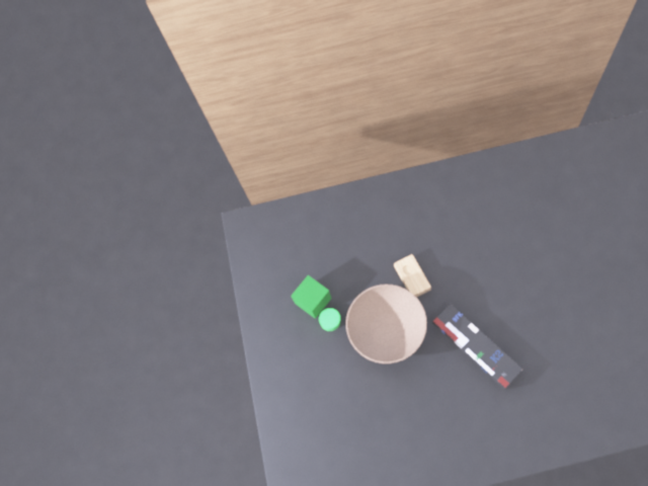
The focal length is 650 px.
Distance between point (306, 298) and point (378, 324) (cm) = 13.0
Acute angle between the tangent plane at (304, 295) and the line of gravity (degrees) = 90
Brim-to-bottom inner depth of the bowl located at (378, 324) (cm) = 4.4
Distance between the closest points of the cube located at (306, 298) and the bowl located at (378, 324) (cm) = 4.6
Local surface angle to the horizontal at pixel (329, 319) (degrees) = 0
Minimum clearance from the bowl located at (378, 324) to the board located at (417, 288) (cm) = 1.5
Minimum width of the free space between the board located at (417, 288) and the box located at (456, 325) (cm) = 4.3
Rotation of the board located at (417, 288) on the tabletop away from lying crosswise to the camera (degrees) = 65
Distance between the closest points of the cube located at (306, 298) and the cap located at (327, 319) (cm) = 0.6
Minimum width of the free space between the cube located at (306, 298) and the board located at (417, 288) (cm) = 12.3
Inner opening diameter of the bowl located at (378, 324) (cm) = 12.7
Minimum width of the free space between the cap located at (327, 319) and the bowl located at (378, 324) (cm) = 2.4
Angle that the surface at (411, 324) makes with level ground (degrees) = 37
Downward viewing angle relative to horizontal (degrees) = 67
